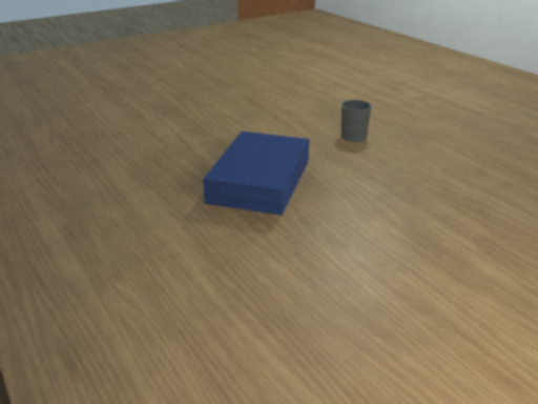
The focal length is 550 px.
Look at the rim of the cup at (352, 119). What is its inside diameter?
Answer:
~4.6 centimeters.
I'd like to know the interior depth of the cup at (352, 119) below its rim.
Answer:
~5.3 centimeters.
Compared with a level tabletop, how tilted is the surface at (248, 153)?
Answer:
~0 degrees.
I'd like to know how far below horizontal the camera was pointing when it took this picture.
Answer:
~31 degrees.
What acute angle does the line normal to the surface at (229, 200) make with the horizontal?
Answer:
~0 degrees.
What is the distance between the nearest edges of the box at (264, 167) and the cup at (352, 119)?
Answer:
~10.3 centimeters.
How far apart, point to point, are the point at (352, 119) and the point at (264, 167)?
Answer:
~22.3 centimeters.
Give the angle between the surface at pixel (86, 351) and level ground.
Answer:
~0 degrees.
